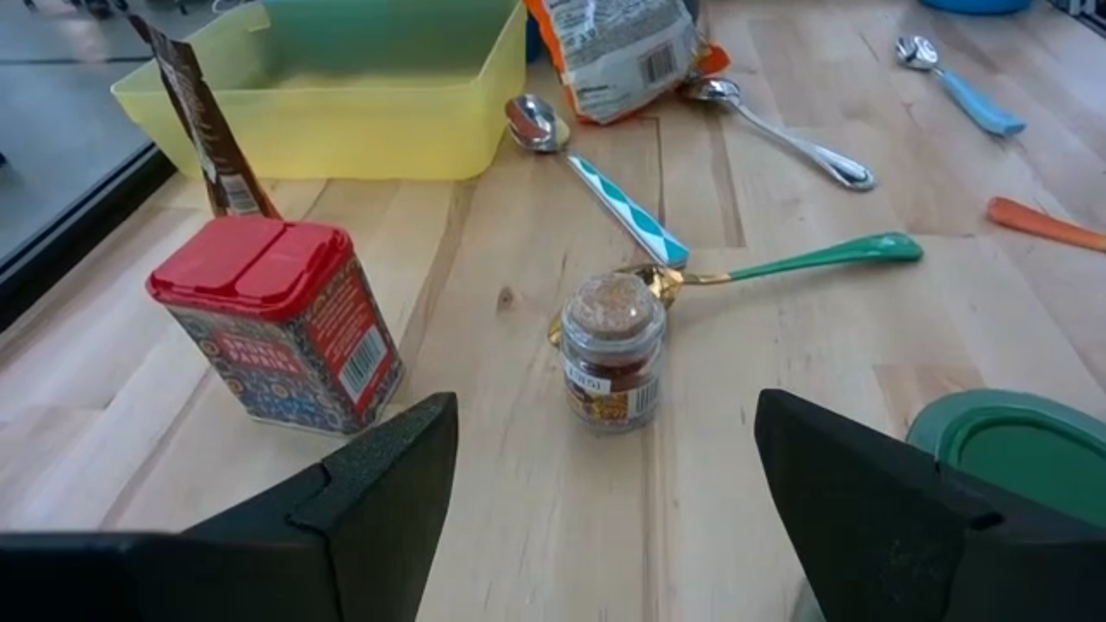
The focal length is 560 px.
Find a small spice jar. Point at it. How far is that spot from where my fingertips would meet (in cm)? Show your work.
Where the fingertips would meet: pixel (609, 414), depth: about 11.0 cm
Small spice jar: pixel (609, 351), depth: about 20.0 cm
Forward = object depth - fingertip depth = 20.0 - 11.0 = 9.0 cm
Right of the fingertips: about 0.8 cm
Down from the fingertips: about -0.6 cm
Total distance = sqrt(forward^2 + right^2 + down^2) = sqrt(9.0^2 + 0.8^2 + (-0.6)^2) = 9.1 cm
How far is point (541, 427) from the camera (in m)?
0.238
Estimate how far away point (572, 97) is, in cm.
40.1
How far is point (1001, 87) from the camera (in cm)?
41.1
